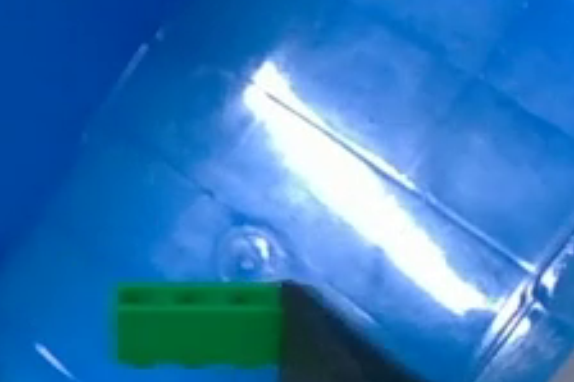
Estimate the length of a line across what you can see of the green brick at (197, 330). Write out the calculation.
Physical span ~ 1.3 cm
Edges: (197, 283), (197, 365)
Apparent span = 365 - 283 = 82 px
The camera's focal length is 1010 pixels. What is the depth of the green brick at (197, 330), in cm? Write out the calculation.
Depth = focal length * physical span / apparent span = 1010 * 1.3 / 82 = 16.0 cm
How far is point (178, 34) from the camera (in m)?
0.298
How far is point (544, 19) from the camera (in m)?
0.262
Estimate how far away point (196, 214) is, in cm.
28.9
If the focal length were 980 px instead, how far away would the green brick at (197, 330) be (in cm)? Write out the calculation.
Depth = focal length * physical span / apparent span = 980 * 1.3 / 82 = 15.5 cm
